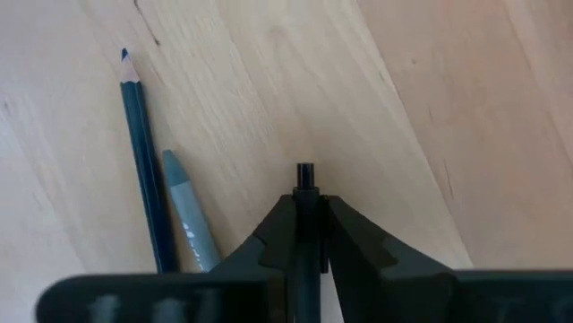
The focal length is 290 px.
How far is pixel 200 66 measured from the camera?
103 mm

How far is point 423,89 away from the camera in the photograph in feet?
0.33

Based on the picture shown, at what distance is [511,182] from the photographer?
0.335ft

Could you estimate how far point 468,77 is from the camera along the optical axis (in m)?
0.10

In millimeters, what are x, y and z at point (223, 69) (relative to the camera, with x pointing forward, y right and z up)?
(103, -22, 33)

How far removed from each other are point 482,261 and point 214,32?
0.418 ft

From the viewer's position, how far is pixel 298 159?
105 millimetres

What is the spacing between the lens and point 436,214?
0.10m

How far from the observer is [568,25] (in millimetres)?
97

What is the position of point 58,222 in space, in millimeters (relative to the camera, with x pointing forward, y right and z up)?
(110, -87, -24)

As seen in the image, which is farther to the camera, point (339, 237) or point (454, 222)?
point (454, 222)

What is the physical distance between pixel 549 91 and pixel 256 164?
0.10m

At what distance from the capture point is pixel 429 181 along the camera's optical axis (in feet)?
0.34

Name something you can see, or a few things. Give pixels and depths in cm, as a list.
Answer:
- black pen (304, 180): 10.3 cm

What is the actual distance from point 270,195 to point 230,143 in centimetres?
2.4

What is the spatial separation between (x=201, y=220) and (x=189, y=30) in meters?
0.07
